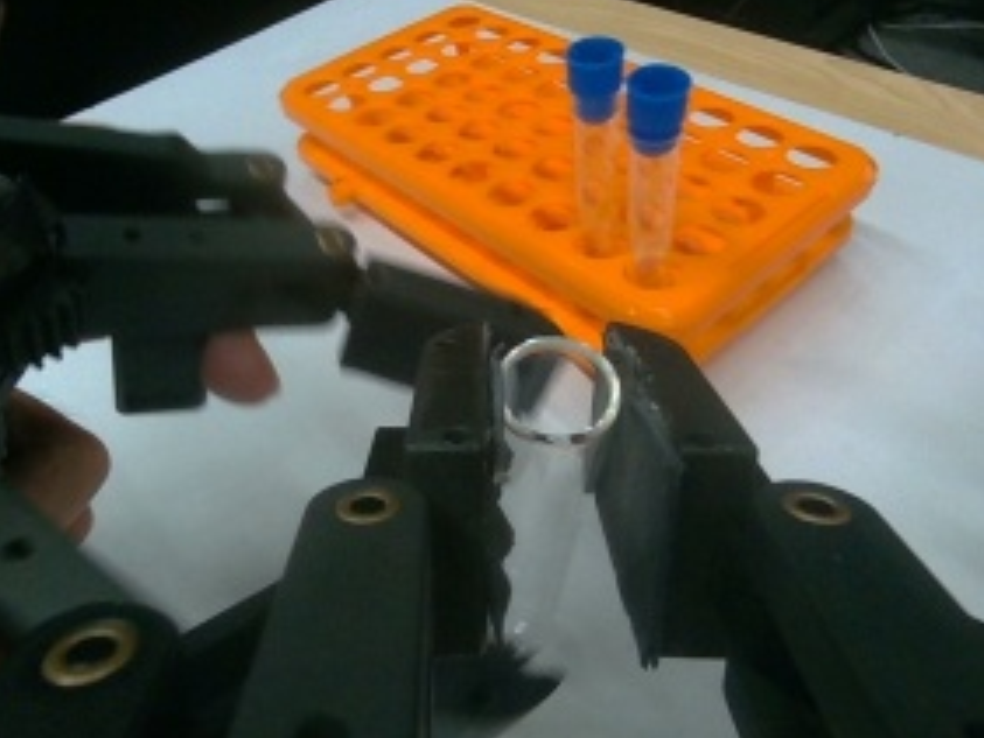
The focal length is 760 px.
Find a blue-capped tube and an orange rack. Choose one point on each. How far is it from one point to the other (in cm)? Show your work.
Blue-capped tube: pixel (593, 57), depth ≈ 20.8 cm
Orange rack: pixel (432, 113), depth ≈ 33.6 cm
Difference across the image ≈ 5.6 cm
Depth difference = 33.6 - 20.8 = 12.8 cm
Total distance = √(difference across the image² + depth difference²) = √(5.6² + 12.8²) = 14.0 cm
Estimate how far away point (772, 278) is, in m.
0.274
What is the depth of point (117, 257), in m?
0.122
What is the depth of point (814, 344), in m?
0.278
